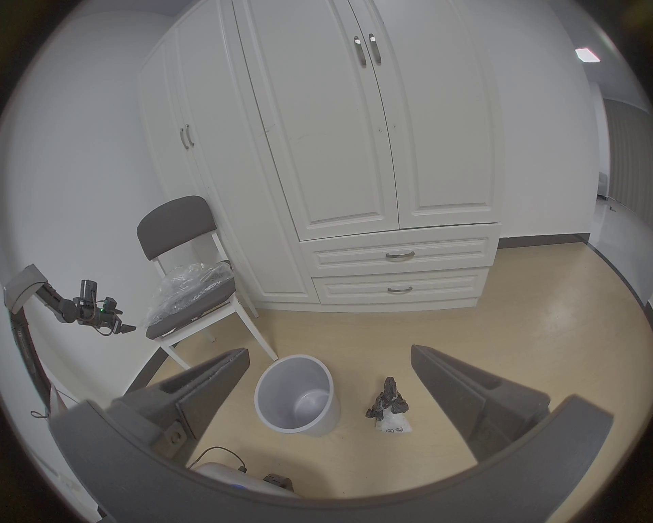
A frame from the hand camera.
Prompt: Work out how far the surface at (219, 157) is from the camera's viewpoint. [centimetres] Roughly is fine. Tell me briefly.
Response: 60 cm or so.

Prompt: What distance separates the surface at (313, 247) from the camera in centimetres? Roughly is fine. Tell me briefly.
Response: Roughly 73 cm.

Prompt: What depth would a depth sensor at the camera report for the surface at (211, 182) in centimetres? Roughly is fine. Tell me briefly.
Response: Depth: 67 cm.

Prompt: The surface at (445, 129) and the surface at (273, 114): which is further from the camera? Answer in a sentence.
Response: My answer is the surface at (273, 114).

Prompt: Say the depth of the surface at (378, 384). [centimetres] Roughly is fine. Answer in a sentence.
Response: That's 56 cm.

